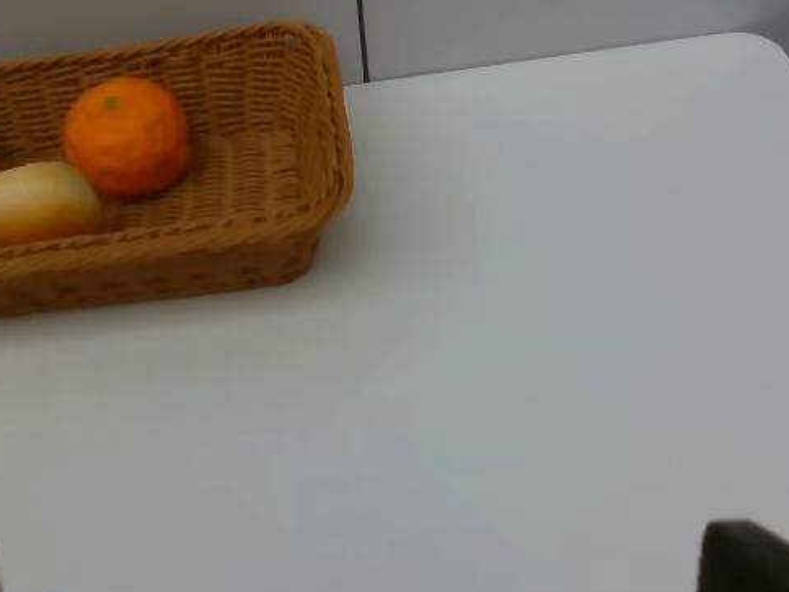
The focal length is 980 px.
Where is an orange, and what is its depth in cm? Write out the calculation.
Pixel: (126, 137)
Edge pixels: (64, 137), (188, 137)
Apparent size = 188 − 64 = 124 px
True size ≈ 7.1 cm
Depth = focal length × true size / apparent size = 980 × 7.1 / 124 = 56.1 cm
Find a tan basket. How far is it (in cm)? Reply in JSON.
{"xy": [260, 95], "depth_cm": 62.9}
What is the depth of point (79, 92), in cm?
61.9
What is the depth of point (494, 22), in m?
0.649
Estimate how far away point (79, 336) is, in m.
0.543
